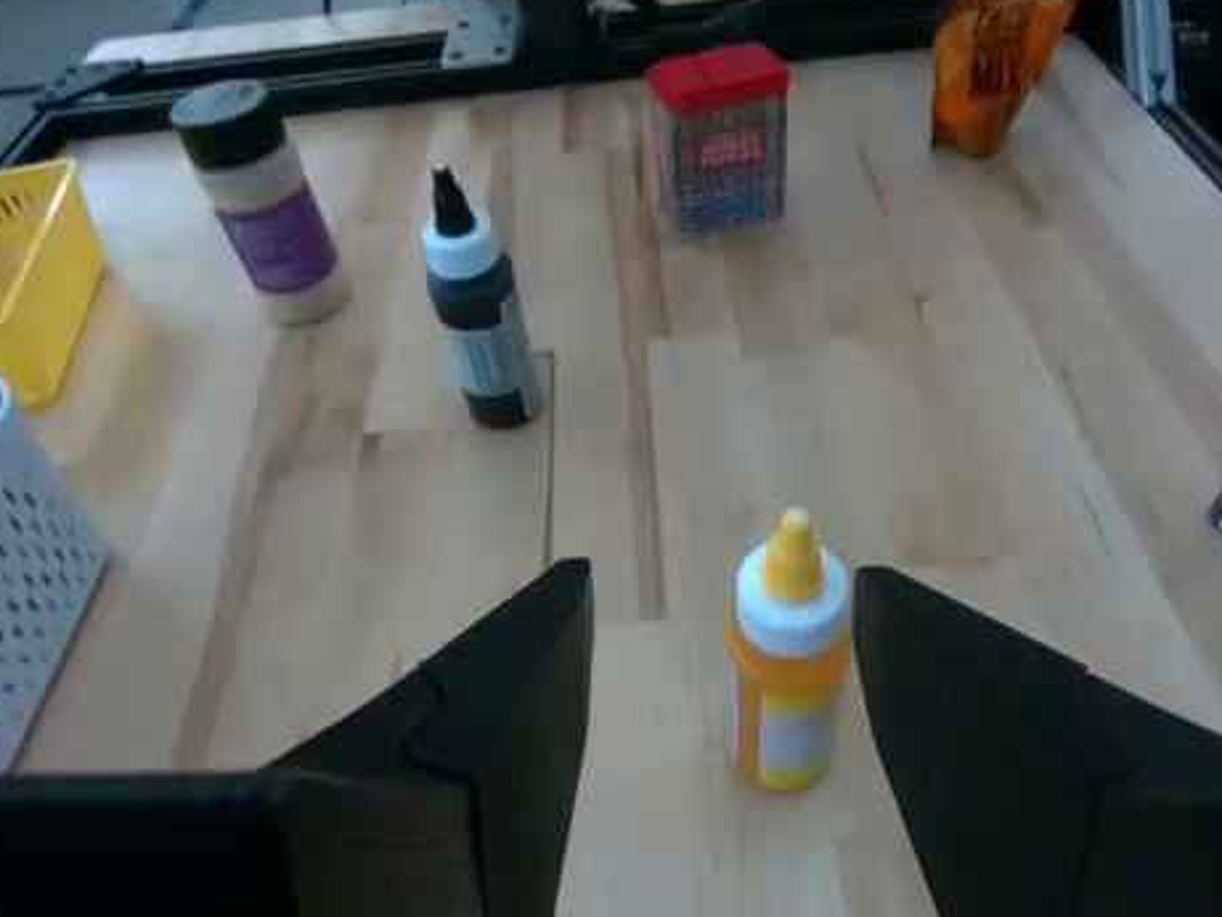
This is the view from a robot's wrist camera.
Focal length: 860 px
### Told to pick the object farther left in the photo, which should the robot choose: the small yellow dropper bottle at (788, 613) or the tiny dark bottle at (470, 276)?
the tiny dark bottle

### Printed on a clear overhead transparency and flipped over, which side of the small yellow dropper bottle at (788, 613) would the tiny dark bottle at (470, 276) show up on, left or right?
right

